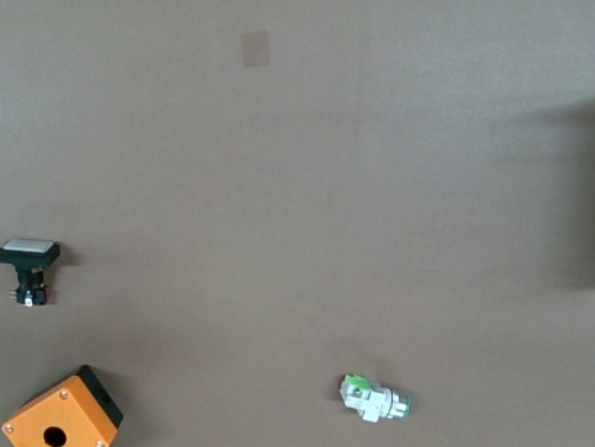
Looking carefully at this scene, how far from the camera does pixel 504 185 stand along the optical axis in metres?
0.550

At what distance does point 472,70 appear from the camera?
21.04 inches

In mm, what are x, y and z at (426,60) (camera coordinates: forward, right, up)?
(530, 113, 143)

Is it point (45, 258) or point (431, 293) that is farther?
point (431, 293)

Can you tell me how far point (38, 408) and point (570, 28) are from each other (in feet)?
1.912

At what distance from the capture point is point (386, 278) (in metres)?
0.553

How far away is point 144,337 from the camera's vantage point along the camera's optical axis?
0.544 m

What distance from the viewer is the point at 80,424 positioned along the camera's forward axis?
48.4 centimetres

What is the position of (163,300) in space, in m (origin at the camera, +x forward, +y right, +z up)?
(0.541, -0.132, -0.076)

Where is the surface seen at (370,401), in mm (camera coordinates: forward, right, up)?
(533, 69, -169)

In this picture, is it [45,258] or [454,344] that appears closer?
[45,258]

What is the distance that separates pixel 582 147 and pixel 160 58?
39.2 cm

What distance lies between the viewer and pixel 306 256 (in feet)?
1.789

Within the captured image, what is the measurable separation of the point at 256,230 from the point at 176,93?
0.145m

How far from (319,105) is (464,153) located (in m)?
0.141

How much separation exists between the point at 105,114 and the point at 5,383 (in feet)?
0.963

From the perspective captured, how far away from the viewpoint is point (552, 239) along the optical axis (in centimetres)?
55.9

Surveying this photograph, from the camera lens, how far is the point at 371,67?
1.729 ft

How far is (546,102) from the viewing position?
21.37 inches

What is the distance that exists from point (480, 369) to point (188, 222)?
1.063 ft
